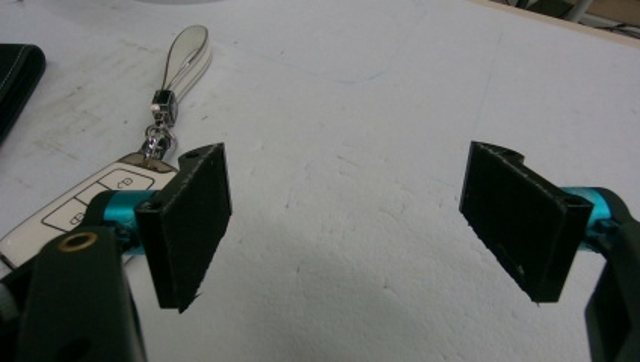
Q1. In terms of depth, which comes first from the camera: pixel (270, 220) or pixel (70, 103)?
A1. pixel (270, 220)

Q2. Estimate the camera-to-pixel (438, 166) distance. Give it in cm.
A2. 18.3 centimetres

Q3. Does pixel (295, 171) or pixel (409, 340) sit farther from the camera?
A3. pixel (295, 171)

